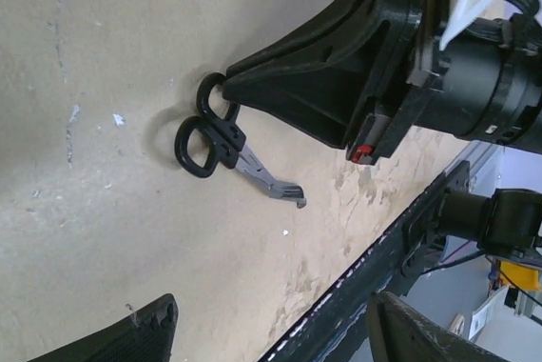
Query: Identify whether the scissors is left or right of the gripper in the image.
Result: left
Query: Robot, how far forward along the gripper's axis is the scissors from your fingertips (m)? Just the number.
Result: 0.132
